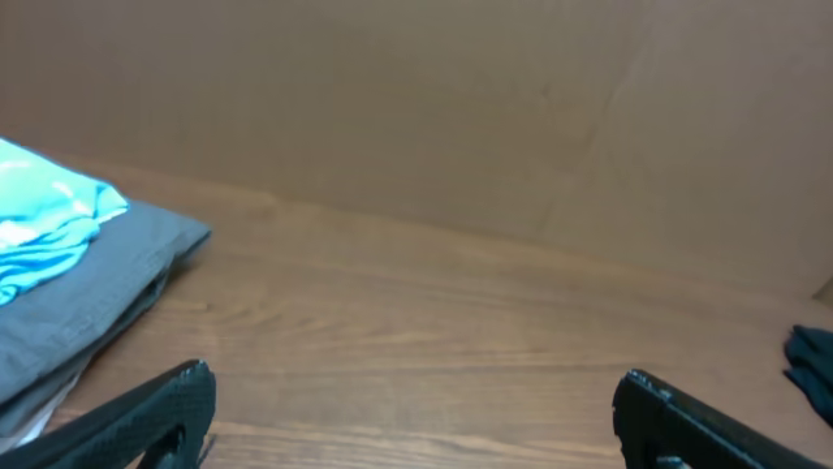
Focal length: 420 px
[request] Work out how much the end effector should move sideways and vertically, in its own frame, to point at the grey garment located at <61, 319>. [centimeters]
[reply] Go 23.6cm left and 10.0cm down.
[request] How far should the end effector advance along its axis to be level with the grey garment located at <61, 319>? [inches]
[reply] 6.0in ahead.
